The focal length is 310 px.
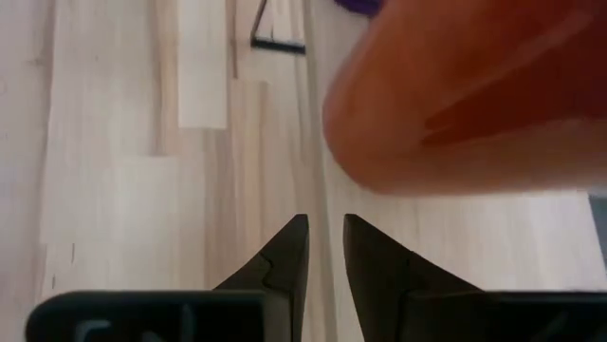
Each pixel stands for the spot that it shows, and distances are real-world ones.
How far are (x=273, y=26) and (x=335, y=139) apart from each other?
232 millimetres

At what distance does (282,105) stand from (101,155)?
0.163m

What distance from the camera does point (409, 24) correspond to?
8.0cm

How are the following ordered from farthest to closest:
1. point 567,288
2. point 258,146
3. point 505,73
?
point 258,146, point 567,288, point 505,73

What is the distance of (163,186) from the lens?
0.835ft

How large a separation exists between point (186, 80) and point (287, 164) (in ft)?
0.395

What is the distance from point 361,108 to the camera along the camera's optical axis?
0.112 meters

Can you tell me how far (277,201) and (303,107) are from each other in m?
0.101

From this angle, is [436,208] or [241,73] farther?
[241,73]

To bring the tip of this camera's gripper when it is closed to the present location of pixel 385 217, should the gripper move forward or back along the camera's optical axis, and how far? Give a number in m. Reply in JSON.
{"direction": "forward", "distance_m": 0.043}

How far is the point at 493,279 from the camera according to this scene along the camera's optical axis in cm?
17.2

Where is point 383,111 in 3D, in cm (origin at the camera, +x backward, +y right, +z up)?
(-10.1, 2.6, 2.0)

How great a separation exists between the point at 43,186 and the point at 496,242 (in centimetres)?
31.0

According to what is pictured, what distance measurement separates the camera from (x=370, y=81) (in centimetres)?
10.4

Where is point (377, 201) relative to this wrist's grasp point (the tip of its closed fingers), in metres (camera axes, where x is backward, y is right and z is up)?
(-0.042, 0.026, 0.004)

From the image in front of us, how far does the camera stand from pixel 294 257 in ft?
0.238

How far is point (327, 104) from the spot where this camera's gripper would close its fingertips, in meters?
0.062

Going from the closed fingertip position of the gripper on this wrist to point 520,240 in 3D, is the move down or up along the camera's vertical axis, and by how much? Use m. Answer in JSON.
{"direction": "down", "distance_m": 0.023}

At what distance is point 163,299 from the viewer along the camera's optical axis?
35 millimetres

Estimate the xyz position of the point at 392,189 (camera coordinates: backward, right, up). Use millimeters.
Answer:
(-134, 38, -7)

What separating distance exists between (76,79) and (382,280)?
28.5 cm

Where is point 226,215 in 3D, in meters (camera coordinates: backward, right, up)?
(-0.269, -0.068, -0.037)

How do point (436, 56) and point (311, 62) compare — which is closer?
point (436, 56)

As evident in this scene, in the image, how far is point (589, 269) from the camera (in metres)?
0.197

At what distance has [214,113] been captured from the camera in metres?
0.282

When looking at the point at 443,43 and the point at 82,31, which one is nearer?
the point at 443,43

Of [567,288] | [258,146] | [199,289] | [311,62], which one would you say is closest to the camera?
[311,62]
